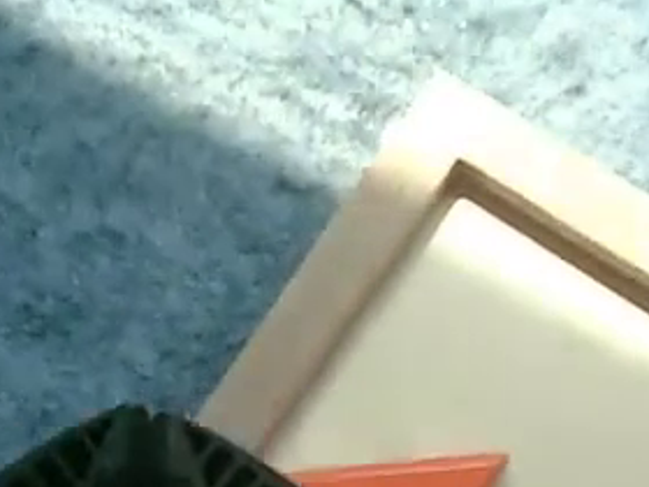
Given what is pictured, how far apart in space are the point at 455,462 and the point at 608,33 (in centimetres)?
6.9

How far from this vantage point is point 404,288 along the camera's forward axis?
15.9 cm

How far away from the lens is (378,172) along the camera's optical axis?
0.159 metres

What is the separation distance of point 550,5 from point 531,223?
34 mm

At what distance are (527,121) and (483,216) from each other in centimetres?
1.6

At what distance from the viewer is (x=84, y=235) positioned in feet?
0.546

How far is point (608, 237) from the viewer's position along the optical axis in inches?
6.11

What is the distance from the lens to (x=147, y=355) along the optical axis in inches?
6.41

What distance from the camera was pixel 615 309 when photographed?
156 millimetres

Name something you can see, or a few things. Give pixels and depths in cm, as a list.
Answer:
- wooden tray (334, 249): 15.6 cm

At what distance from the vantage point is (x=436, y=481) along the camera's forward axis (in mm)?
149

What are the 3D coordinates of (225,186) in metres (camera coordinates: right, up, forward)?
(-0.016, 0.009, 0.166)

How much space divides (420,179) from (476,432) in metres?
0.038

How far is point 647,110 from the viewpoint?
162 mm

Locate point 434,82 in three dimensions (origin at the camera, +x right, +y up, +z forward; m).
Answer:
(0.017, 0.025, 0.163)

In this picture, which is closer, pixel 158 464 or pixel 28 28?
pixel 158 464

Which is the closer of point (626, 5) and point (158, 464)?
point (158, 464)
